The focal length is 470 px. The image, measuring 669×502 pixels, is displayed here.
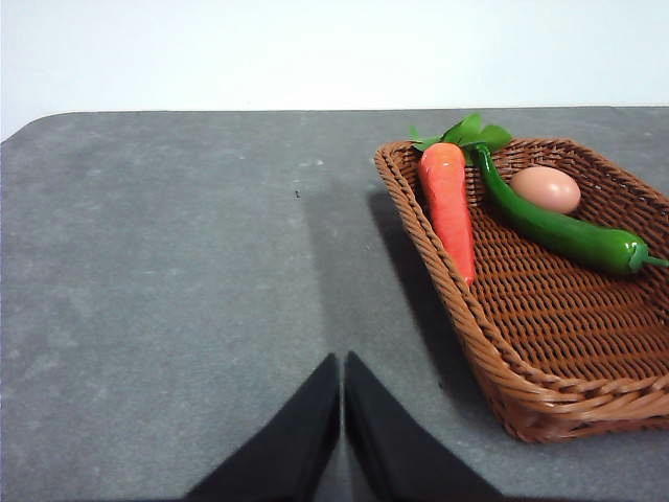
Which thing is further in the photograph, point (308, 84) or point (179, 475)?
point (308, 84)

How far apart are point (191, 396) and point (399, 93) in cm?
59.4

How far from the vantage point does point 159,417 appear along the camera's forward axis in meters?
0.25

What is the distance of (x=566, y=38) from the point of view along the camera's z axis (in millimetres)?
719

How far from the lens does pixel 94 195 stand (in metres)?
0.46

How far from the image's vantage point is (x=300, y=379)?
10.86 inches

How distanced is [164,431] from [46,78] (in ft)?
1.98

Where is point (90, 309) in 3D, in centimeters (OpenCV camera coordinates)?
(-17.0, 3.9, 32.2)

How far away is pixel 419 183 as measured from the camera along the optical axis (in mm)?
413

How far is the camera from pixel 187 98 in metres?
0.69

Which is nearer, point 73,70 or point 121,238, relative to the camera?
point 121,238

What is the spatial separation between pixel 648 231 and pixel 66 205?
0.49 m

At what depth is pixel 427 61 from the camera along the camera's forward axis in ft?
2.33

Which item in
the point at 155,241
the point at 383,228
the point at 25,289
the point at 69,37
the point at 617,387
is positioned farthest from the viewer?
the point at 69,37

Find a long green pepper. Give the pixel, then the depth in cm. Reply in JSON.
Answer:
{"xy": [555, 226], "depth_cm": 36.5}

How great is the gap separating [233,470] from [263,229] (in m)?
0.35

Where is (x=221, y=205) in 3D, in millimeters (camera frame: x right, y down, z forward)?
(-115, -44, 451)

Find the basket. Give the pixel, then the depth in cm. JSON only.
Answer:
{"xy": [545, 396], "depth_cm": 18.7}

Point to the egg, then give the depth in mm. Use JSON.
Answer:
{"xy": [545, 189], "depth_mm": 400}

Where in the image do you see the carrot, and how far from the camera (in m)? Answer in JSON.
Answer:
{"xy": [450, 204], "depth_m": 0.362}

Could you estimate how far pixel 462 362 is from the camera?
11.42 inches
